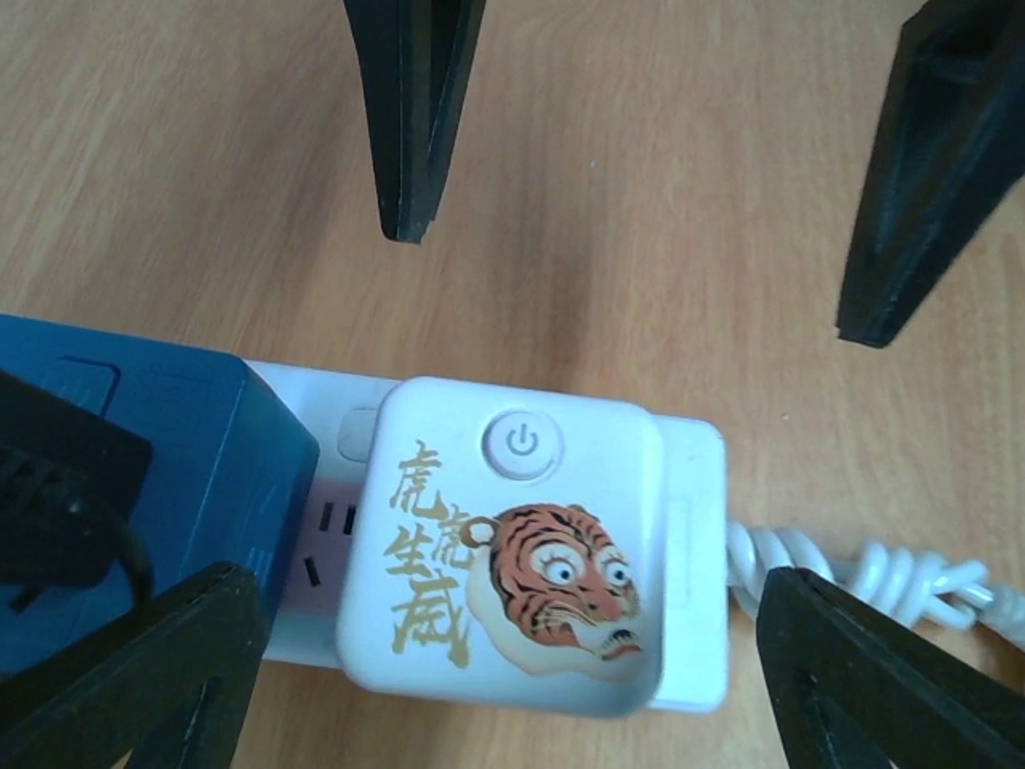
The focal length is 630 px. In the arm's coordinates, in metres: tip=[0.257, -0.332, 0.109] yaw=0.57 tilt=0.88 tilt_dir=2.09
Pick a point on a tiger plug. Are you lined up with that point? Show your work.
Tiger plug: at (513, 689)
Where the gripper would land if it went straight down: (508, 607)
Offset right in the picture ≈ 0.001 m
Offset up in the picture ≈ -0.013 m
Picture right, in the arm's axes = (cos(yaw), sin(yaw)) = (cos(0.57), sin(0.57)) = (0.842, 0.540)
Picture up, in the arm's axes = (-sin(yaw), cos(yaw)) = (-0.540, 0.842)
Move = offset right × picture right + offset up × picture up = 0.001 × (0.842, 0.540) + (-0.013) × (-0.540, 0.842) = (0.008, -0.010) m
Goal = tip + move = (0.257, -0.332) + (0.008, -0.010) = (0.265, -0.342) m
Distance to move = √(0.008² + (-0.010)²) = 0.013 m
Lined up (within 0.02 m)? 0.013 < 0.02, so yes
